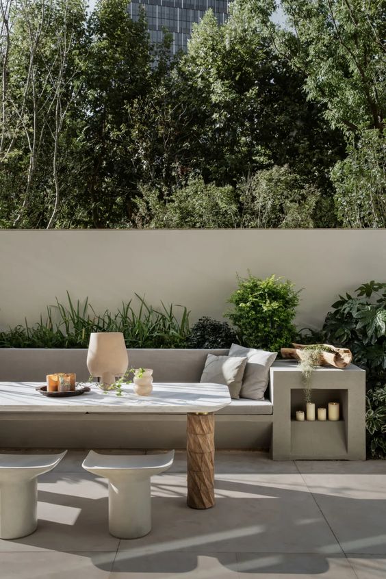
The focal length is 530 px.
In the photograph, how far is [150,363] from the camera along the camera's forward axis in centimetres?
464

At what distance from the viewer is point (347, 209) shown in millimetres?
7027

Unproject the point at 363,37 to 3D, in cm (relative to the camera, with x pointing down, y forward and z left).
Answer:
(-388, 823, -263)

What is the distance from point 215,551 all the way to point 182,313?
127 inches

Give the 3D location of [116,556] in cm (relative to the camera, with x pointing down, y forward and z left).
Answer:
(126, 253, 36)

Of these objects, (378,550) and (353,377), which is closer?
(378,550)

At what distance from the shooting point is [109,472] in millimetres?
2645

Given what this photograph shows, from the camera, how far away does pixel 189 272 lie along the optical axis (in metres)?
5.68

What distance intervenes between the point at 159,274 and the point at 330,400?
2.24 m

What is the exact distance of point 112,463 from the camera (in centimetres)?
276

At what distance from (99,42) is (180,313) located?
5485 mm

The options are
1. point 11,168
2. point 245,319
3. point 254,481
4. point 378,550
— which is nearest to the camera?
point 378,550

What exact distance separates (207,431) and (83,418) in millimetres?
1476

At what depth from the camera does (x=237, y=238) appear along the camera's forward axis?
222 inches

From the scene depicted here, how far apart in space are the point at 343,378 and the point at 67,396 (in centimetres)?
225

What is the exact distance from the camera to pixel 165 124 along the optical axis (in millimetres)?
8430

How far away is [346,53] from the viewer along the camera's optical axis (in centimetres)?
831

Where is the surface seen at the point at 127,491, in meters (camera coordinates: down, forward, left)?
(1.02, 2.71, 0.33)

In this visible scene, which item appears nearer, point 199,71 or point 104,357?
point 104,357

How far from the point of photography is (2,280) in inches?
227

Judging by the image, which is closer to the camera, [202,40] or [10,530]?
[10,530]

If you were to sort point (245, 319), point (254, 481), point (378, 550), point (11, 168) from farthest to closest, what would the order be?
point (11, 168), point (245, 319), point (254, 481), point (378, 550)

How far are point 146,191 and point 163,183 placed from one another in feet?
1.06
